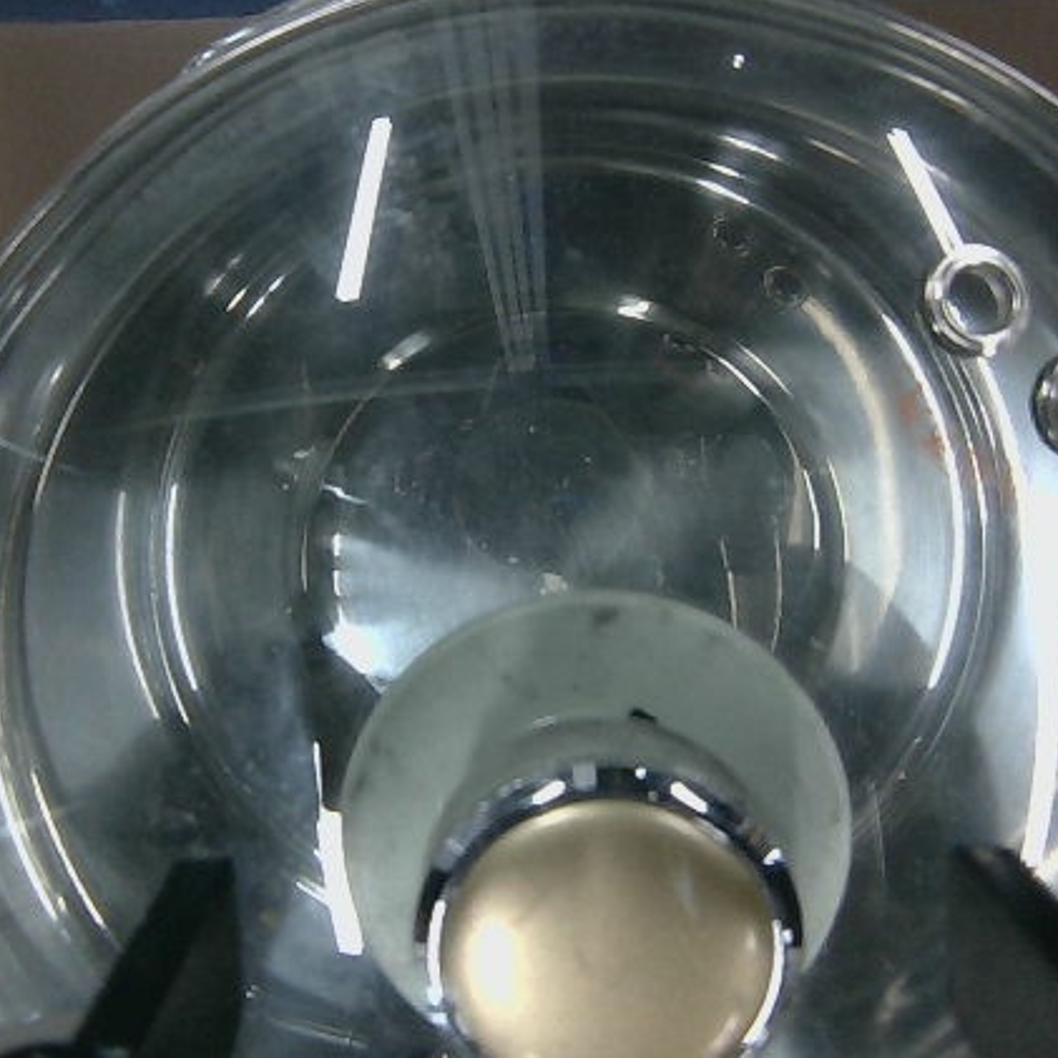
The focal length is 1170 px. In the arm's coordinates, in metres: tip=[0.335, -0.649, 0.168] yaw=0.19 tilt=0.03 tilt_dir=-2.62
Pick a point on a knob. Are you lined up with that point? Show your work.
Knob: pixel (604, 943)
Going straight down, the gripper lands at: (583, 875)
Offset right in the image ≈ 0.001 m
Offset up in the image ≈ 0.006 m (as if seen from straight overhead; perspective puts the point's pixel below the landing spot)
Image right, in the arm's axes = (cos(yaw), sin(yaw)) = (cos(0.19), sin(0.19)) = (0.982, 0.189)
Image up, in the arm's axes = (-sin(yaw), cos(yaw)) = (-0.189, 0.982)
Move = offset right · image right + offset up · image up = 0.001 · (0.982, 0.189) + 0.006 · (-0.189, 0.982) = (0.000, 0.006) m
New position = tip + move = (0.335, -0.649) + (0.000, 0.006) = (0.335, -0.643) m
Length of the move = √(0.000² + 0.006²) = 0.006 m
Lined up (within 0.02 m)? 0.006 < 0.02, so yes
